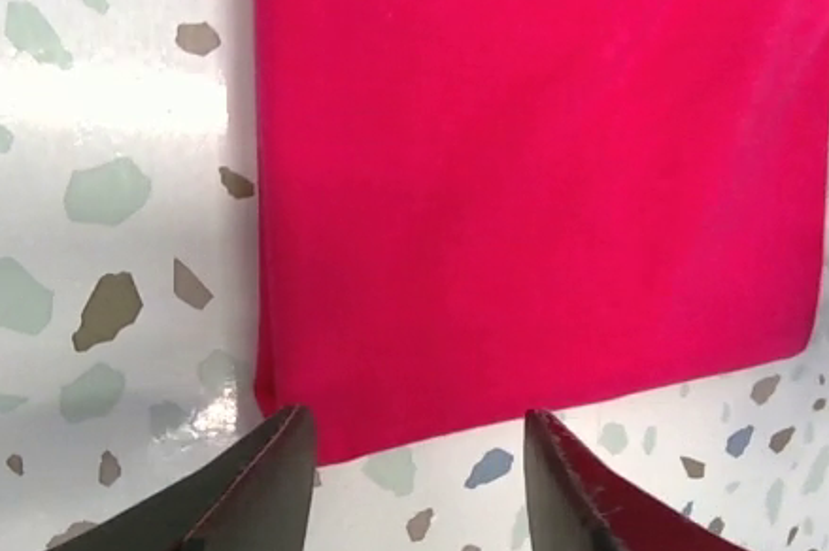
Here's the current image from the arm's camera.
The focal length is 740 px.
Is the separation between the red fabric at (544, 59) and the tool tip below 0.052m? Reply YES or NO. NO.
